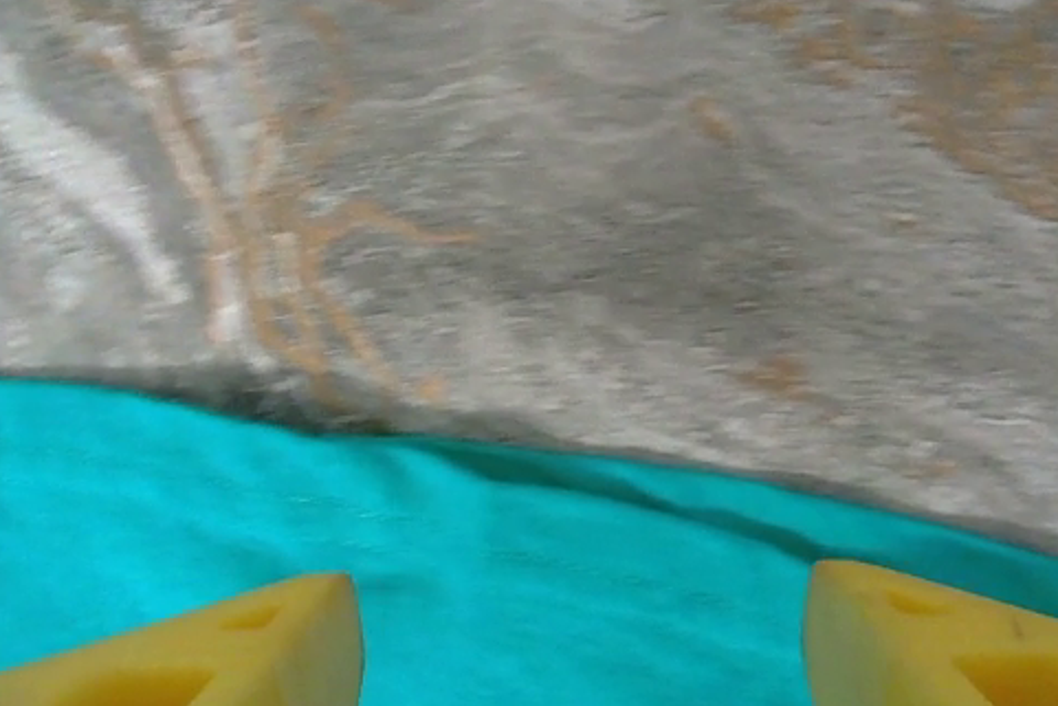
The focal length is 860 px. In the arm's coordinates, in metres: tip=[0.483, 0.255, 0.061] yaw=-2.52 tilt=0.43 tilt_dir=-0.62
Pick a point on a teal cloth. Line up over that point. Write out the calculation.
Teal cloth: pixel (581, 619)
Where the gripper would land: (613, 517)
Error right in the image ≈ -0.005 m
Error up in the image ≈ -0.016 m
Image right, in the arm's axes = (cos(yaw), sin(yaw)) = (cos(-2.52), sin(-2.52)) = (-0.813, -0.582)
Image up, in the arm's axes = (-sin(yaw), cos(yaw)) = (0.582, -0.813)
Move = error right × image right + error up × image up = -0.005 × (-0.813, -0.582) + (-0.016) × (0.582, -0.813) = (-0.005, 0.016) m
Target = tip + move = (0.483, 0.255) + (-0.005, 0.016) = (0.478, 0.271) m
Distance to move = √((-0.005)² + 0.016²) = 0.017 m
Already lined up (within 0.02 m)? 0.017 < 0.02, so yes
